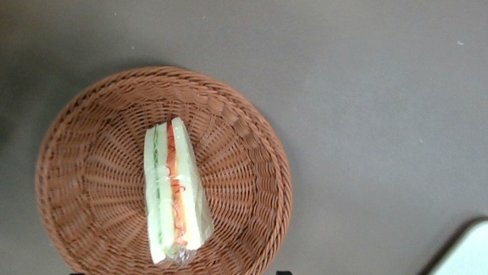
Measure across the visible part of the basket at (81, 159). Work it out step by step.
Physical span ≈ 28.8 cm
Edge pixels: (58, 117), (272, 260)
Span in pixels = √((272 - 58)² + (260 - 117)²) = 257 px
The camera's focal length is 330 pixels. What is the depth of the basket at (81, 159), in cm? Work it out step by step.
Depth = focal length · physical span / span in pixels = 330 · 28.8 / 257 = 37.0 cm
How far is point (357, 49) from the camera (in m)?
0.384
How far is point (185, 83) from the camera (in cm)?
34.1
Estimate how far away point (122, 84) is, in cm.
34.1
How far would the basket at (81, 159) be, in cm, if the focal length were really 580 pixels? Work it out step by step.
Depth = focal length · physical span / span in pixels = 580 · 28.8 / 257 = 65.0 cm
